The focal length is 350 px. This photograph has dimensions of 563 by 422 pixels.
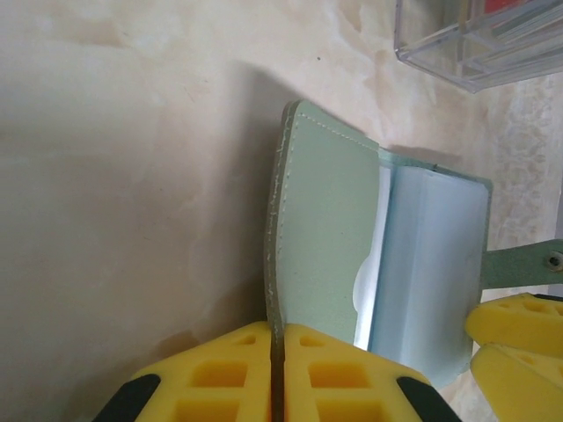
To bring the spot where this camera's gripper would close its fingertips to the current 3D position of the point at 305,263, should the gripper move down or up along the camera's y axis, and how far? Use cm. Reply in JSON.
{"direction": "up", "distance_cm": 2.0}

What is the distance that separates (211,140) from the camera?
0.08 metres

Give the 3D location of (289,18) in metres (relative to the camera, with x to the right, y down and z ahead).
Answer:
(0.004, -0.056, 0.097)

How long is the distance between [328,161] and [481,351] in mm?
105

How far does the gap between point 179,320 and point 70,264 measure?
0.03m

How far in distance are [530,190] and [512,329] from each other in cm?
26.0

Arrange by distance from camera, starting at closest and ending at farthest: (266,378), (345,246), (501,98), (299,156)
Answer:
(266,378), (299,156), (345,246), (501,98)

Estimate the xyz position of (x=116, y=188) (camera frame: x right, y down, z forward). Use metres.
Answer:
(-0.032, -0.005, 0.070)

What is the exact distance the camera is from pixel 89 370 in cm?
7.0

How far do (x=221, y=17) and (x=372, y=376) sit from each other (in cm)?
8.5

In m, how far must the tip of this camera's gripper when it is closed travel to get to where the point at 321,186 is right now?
0.04

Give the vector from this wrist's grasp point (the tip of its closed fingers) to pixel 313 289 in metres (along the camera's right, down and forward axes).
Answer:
(0.010, -0.012, 0.009)

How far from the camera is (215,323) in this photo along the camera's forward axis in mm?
91

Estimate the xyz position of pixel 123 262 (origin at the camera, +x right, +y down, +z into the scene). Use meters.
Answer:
(-0.032, 0.010, 0.073)

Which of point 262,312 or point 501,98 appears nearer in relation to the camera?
point 262,312

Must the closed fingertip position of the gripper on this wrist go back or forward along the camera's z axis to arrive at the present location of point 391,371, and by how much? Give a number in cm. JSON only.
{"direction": "back", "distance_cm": 2.8}

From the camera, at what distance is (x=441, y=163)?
0.18 m

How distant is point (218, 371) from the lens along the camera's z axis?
72mm

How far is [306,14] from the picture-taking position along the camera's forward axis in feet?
0.33

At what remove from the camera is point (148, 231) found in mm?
76

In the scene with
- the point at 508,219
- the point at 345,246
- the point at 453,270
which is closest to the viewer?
the point at 345,246

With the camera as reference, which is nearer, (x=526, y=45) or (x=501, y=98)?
(x=526, y=45)

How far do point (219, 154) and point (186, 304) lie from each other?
0.04 m

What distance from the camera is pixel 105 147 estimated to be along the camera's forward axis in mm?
68

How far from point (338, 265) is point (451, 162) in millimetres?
120

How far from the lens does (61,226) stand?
6.4cm
